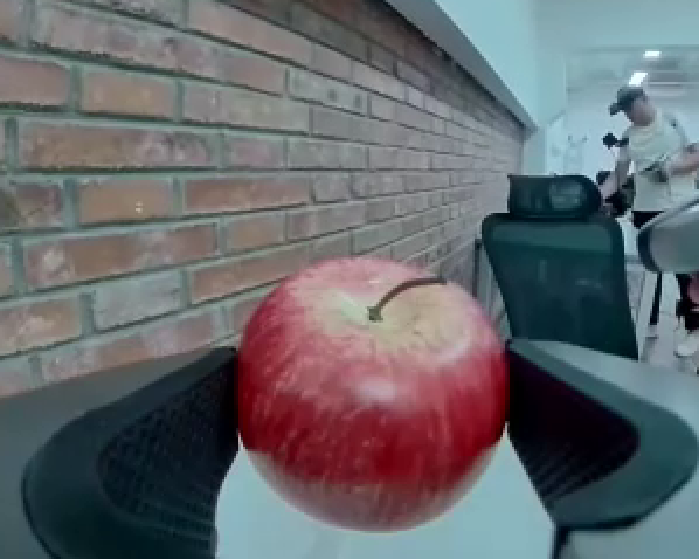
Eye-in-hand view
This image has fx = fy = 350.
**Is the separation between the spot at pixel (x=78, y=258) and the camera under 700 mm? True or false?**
true

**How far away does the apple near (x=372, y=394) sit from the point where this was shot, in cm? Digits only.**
7.1

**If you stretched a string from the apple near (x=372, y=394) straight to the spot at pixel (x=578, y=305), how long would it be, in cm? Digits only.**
112.0

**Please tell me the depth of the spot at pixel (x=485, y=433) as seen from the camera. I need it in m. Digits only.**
0.078

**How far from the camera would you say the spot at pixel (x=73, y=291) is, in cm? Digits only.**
32.1

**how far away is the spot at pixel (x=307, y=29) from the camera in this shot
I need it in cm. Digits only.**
48.7

